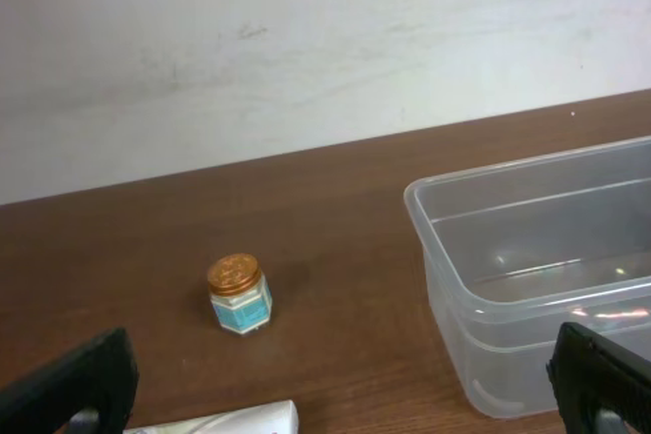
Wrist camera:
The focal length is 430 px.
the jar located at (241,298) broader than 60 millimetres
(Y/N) N
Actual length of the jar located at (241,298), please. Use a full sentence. The real-world length of the jar located at (241,298) comes to approximately 59 millimetres.
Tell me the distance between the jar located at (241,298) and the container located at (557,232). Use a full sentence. A straight line from the jar located at (241,298) to the container located at (557,232) would be 245 millimetres long.
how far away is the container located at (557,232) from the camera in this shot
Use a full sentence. The picture puts the container located at (557,232) at a depth of 333 millimetres.
